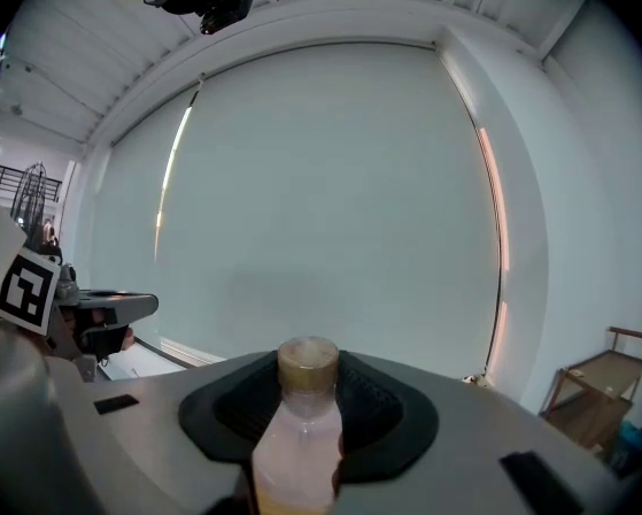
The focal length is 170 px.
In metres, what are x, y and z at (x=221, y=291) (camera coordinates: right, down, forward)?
(-0.441, 0.148, 0.687)

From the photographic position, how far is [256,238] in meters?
0.680

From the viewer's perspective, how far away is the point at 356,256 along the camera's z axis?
2.052ft

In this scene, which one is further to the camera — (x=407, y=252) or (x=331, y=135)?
(x=331, y=135)

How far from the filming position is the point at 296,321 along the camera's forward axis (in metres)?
0.630

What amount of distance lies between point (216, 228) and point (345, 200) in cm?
58.1

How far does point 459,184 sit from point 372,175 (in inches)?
14.94

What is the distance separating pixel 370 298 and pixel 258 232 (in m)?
0.505

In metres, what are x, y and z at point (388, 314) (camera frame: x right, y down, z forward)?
(0.249, 0.205, 0.595)

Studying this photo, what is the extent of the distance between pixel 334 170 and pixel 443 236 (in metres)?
0.494

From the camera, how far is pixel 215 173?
0.746 metres

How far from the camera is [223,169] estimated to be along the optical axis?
29.10 inches

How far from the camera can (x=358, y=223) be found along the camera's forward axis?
0.634 m

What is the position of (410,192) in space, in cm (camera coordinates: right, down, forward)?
(34.8, -25.3, 62.0)

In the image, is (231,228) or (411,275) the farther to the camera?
(231,228)

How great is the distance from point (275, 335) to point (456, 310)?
2.361 feet

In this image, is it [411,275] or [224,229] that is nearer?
[411,275]

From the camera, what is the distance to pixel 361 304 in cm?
61.0

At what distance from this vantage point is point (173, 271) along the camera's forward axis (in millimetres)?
743

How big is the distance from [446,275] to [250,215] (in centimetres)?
81.4

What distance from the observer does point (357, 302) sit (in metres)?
0.612
